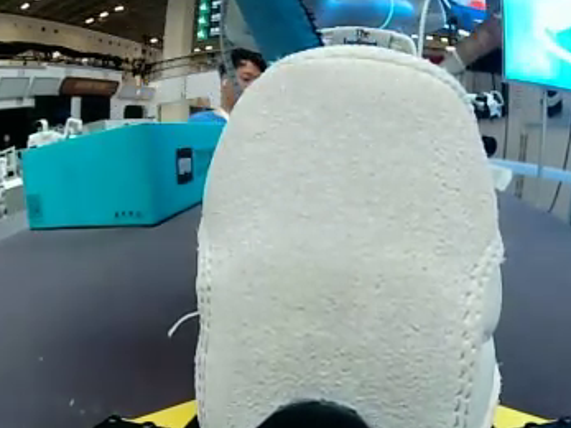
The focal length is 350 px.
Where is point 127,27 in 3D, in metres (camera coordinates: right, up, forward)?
(-3.741, 4.379, 6.596)

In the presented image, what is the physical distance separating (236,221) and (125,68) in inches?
334.38

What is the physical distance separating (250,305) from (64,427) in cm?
13.1

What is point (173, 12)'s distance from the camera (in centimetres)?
640.6

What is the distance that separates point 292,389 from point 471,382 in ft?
0.113

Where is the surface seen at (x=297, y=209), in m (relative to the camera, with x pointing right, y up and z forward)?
(0.002, 0.001, 0.066)

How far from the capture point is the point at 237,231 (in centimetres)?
7.0

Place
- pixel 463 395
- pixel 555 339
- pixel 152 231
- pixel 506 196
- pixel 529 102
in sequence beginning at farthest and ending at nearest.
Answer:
1. pixel 529 102
2. pixel 506 196
3. pixel 152 231
4. pixel 555 339
5. pixel 463 395

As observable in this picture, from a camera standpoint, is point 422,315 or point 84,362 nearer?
point 422,315

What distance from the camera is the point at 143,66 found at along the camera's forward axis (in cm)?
707.1

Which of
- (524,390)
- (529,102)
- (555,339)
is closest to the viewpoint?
(524,390)

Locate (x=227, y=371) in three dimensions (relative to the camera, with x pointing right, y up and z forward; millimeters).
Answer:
(-12, -31, 64)

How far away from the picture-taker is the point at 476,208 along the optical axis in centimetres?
6.0

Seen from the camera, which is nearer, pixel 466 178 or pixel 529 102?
pixel 466 178

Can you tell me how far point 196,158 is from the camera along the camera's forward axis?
58.0 cm

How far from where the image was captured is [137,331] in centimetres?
19.7

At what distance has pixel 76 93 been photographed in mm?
5923

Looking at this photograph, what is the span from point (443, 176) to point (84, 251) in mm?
412

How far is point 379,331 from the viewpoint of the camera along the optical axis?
0.188 feet

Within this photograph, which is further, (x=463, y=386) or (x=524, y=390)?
(x=524, y=390)

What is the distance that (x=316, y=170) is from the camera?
0.067 m

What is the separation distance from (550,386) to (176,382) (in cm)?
18.9

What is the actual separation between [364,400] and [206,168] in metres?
0.598
